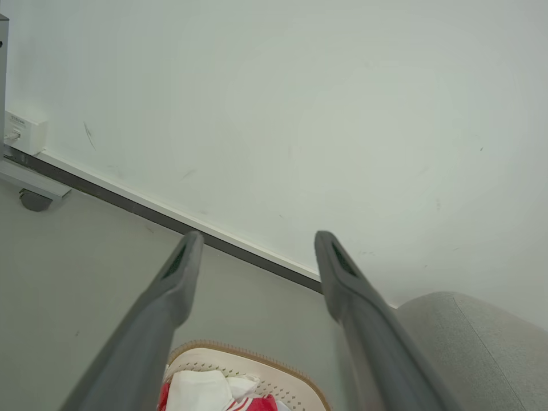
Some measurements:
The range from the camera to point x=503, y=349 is 19.9 inches.
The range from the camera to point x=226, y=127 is 26.5 inches.
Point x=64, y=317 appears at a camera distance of 18.8 inches.
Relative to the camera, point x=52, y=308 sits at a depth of 18.8 inches.
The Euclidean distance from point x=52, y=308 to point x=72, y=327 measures 2.2 inches.
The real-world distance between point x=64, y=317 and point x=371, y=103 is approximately 30.5 inches.
